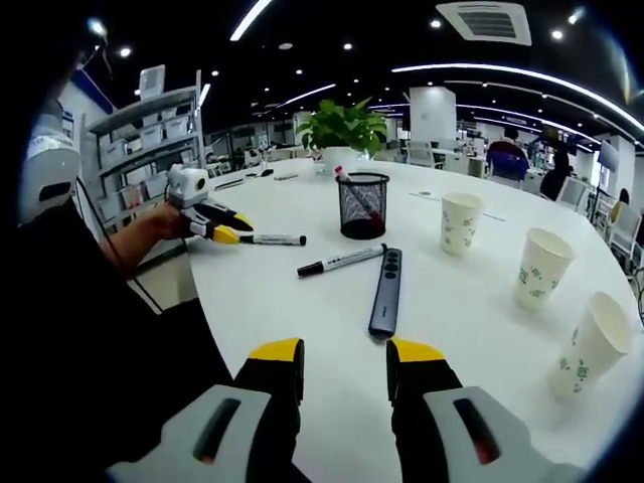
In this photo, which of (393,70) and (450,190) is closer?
(450,190)

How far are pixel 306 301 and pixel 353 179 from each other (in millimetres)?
241

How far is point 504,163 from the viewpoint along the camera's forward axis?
169.0 cm

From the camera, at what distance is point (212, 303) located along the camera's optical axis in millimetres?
226

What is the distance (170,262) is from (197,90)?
6.393 ft

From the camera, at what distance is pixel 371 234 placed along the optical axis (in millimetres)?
351

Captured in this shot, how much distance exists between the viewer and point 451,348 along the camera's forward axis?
159 millimetres

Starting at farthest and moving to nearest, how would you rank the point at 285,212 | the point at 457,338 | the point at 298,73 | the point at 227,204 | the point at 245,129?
1. the point at 245,129
2. the point at 298,73
3. the point at 227,204
4. the point at 285,212
5. the point at 457,338

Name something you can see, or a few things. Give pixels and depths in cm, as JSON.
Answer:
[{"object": "laser pointer", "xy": [385, 293], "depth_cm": 21.4}, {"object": "pen holder", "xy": [362, 205], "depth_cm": 32.8}, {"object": "potted plant", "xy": [343, 129], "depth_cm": 71.8}]

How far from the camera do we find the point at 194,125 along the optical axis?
177.2 cm

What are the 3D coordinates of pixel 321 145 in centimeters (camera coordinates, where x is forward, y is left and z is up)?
(79.3, 6.9, 40.9)

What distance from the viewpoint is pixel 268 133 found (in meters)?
5.511

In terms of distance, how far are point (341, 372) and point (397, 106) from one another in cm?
660.8

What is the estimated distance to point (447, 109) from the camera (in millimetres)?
4033

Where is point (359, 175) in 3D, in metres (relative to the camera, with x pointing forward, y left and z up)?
(0.374, -0.039, 0.129)

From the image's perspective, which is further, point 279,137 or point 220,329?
point 279,137

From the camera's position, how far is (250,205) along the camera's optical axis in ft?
1.917

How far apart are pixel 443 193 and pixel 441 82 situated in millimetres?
5458
